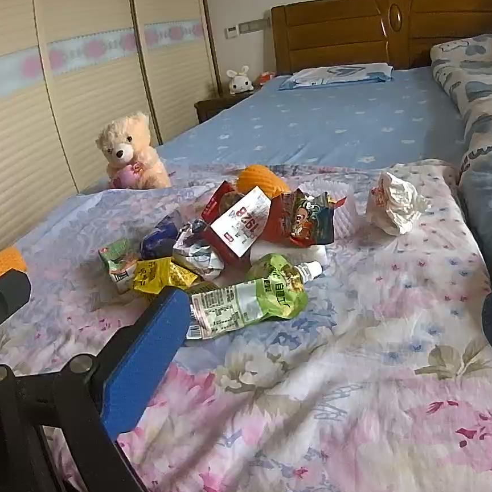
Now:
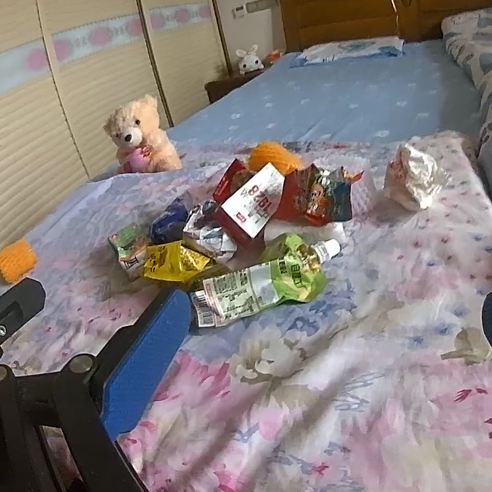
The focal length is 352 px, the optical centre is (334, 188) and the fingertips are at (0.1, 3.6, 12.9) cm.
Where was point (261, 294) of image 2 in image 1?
[246, 310]
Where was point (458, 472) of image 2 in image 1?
[430, 478]
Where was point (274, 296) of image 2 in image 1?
[259, 313]
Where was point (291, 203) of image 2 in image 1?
[277, 225]
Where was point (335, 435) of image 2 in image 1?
[314, 442]
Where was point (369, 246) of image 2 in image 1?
[350, 268]
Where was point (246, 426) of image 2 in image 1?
[230, 432]
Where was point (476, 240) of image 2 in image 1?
[453, 264]
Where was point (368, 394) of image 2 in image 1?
[345, 405]
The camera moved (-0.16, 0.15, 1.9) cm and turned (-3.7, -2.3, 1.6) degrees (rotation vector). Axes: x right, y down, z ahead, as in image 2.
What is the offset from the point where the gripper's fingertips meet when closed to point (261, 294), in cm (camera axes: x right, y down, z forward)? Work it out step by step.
Match in image 1: (246, 310)
Lens distortion: too large to triangulate
Estimated depth ≈ 29.4 cm
Right of the camera ≈ -6.4 cm
Down from the camera ≈ 9.3 cm
Offset = (right, down, depth) - fingertips = (-6.4, 9.3, 29.4) - (0.1, 3.6, 12.9) = (-6.5, 5.7, 16.5) cm
Between the fingers? no
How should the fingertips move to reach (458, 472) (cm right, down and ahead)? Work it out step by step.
Match in image 1: (430, 478)
Lens distortion: noticeable, but triangulation still works here
Corrected for the turn = (430, 478) rotated by (3.7, 2.3, -1.6) degrees = (448, 442)
Shift in y = 442 - 472 = -30 px
Pixels from centre = 442 - 188 = 254 px
Depth = (focal length × move down - pixels from centre × move ahead) / shift = (352 × 0.15 - 254 × 1.9) / (-30) = (52.8 - 482.6) / (-30) = -429.8 / (-30) = 14.3 cm
Right of the camera ≈ 7.1 cm
Down from the camera ≈ 16.3 cm
Offset = (right, down, depth) - fingertips = (7.1, 16.3, 14.3) - (0.1, 3.6, 12.9) = (7.0, 12.7, 1.4) cm
Between the fingers? no
